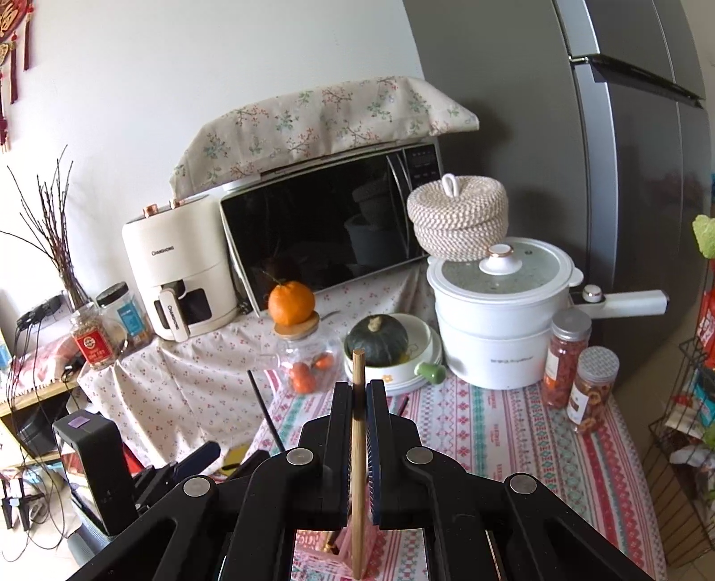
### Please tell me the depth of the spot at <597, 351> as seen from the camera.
About 0.346 m

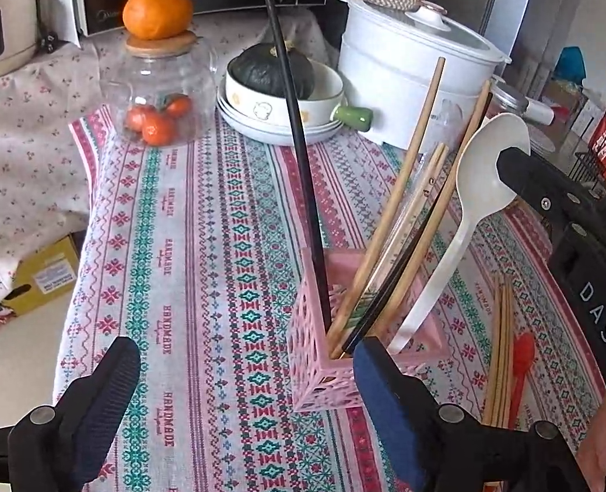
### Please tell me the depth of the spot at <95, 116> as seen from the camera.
About 0.453 m

